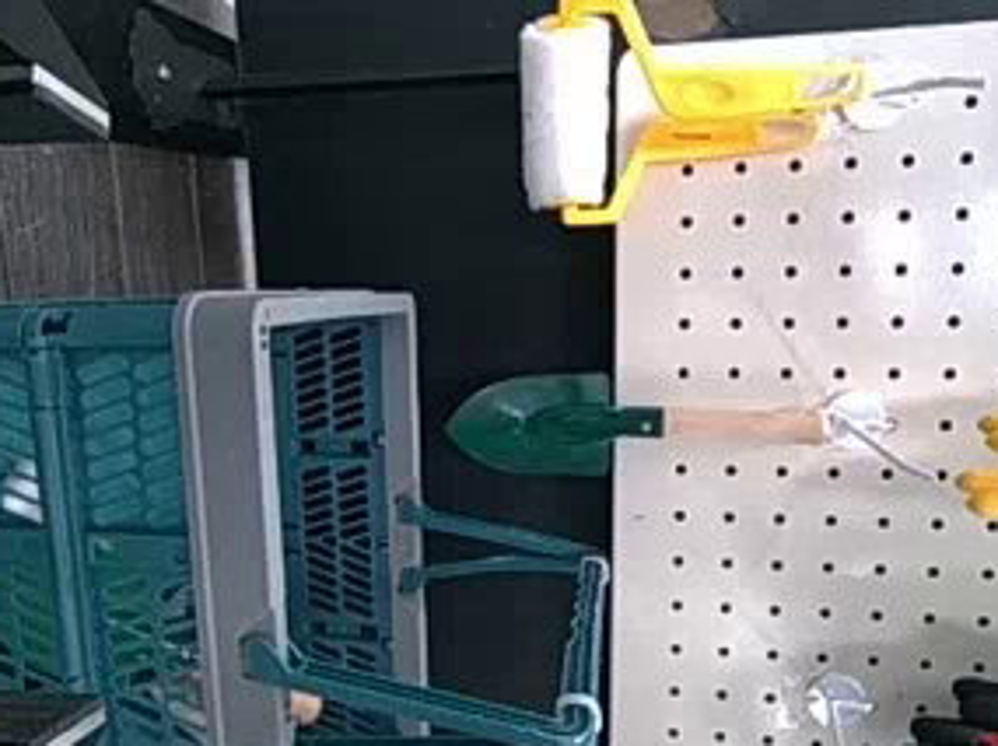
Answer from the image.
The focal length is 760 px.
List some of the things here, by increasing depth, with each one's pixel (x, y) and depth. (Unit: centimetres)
1. yellow-handled tool: [712, 110], 35.5 cm
2. green garden trowel: [544, 425], 45.8 cm

